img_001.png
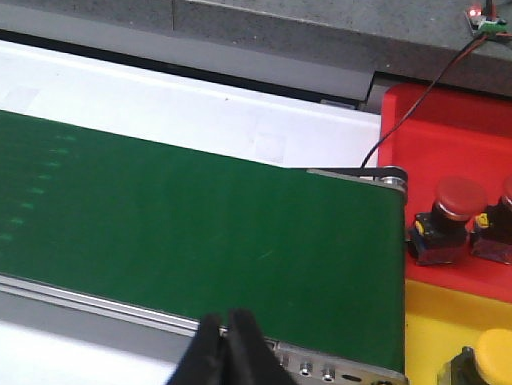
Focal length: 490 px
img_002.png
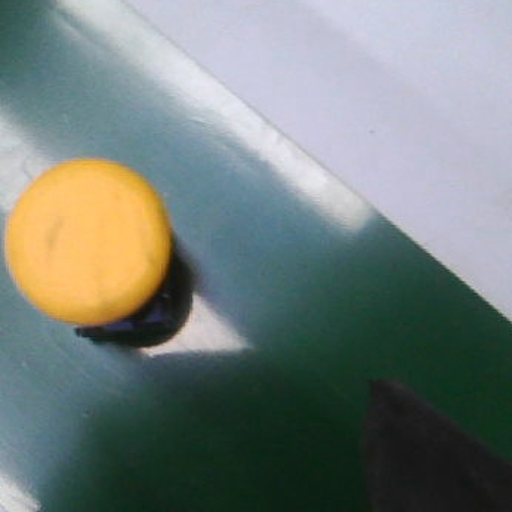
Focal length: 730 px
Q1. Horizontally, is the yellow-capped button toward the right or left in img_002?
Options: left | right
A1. left

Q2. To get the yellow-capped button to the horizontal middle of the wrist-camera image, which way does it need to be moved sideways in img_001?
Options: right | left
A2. left

